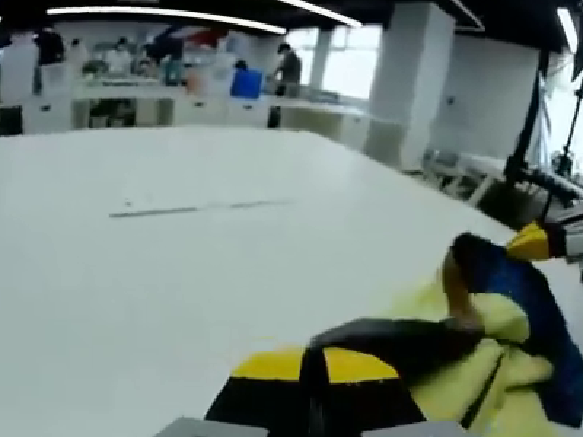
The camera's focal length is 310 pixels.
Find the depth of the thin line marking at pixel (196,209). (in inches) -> 16.9 inches.
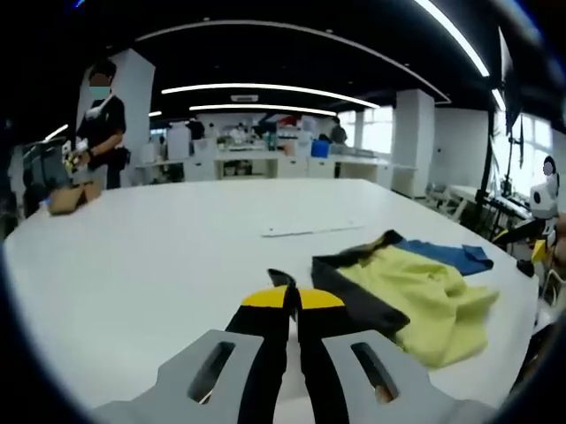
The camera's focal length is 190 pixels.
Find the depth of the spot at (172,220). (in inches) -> 19.5 inches.
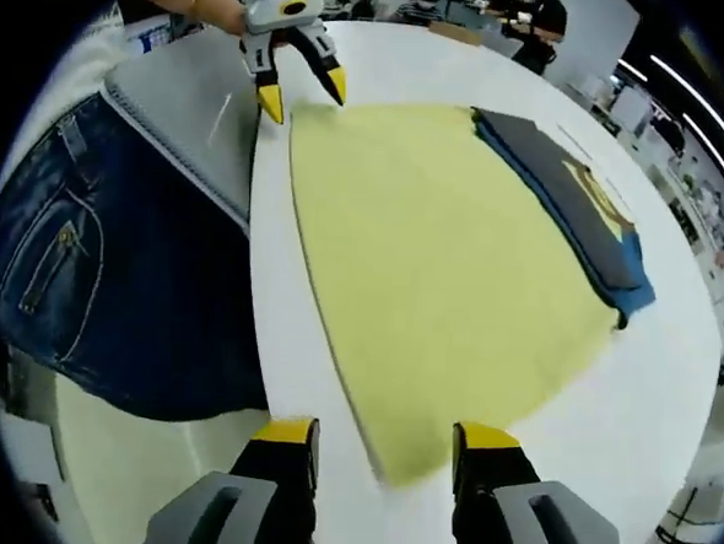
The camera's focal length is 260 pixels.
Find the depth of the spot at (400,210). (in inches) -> 7.3 inches.
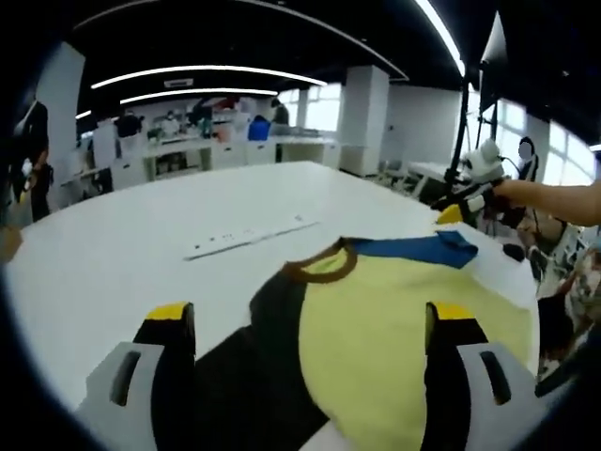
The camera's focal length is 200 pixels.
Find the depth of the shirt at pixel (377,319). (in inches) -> 8.6 inches.
